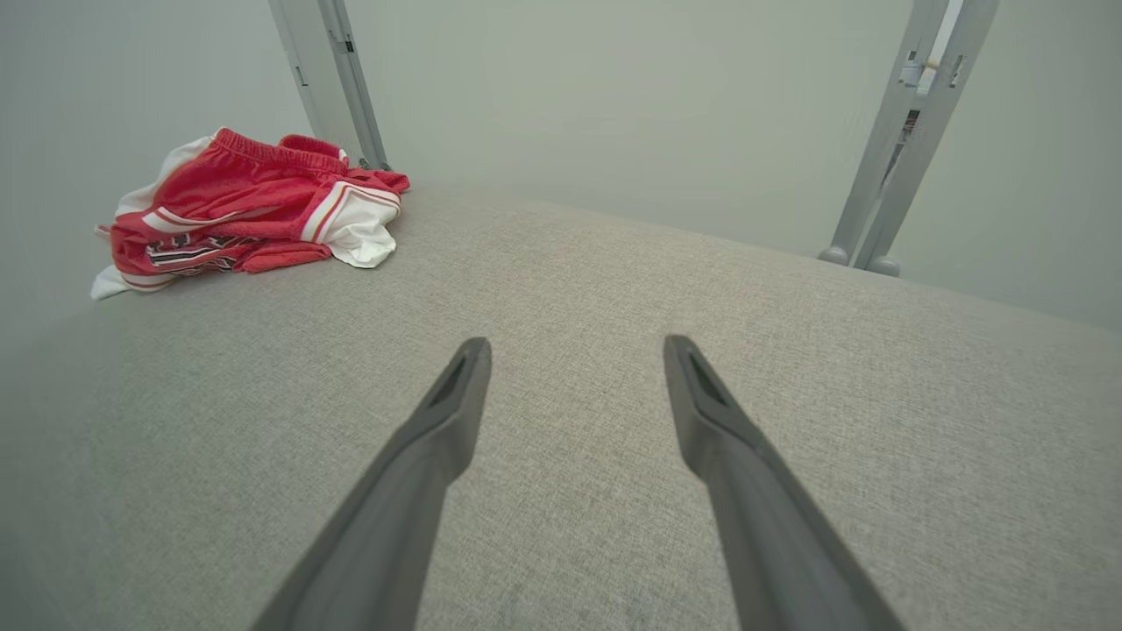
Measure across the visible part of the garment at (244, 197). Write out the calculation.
True span ≈ 12.1 cm
Edges: (237, 134), (253, 272)
Span in pixels = √((253 − 237)² + (272 − 134)²) = 139 px
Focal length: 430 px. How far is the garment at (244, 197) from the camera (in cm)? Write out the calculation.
Distance = focal length × true span ÷ span in pixels = 430 × 12.1 ÷ 139 = 37.4 cm
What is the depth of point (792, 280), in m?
0.346
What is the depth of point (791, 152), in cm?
60.7
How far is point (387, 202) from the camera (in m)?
0.418
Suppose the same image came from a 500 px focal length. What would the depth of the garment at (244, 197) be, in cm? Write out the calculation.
Distance = focal length × true span ÷ span in pixels = 500 × 12.1 ÷ 139 = 43.5 cm
